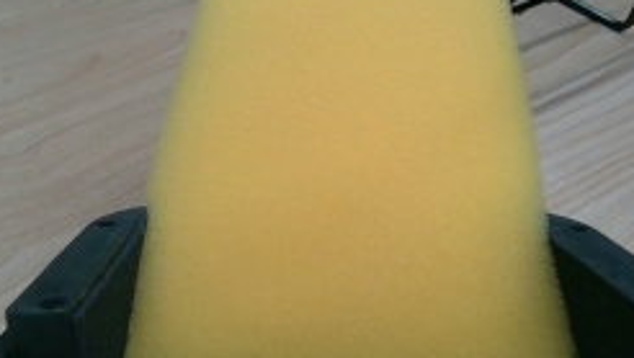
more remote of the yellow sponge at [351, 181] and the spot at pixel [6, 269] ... The spot at pixel [6, 269].
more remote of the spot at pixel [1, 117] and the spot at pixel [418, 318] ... The spot at pixel [1, 117].
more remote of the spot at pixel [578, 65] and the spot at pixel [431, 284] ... The spot at pixel [578, 65].
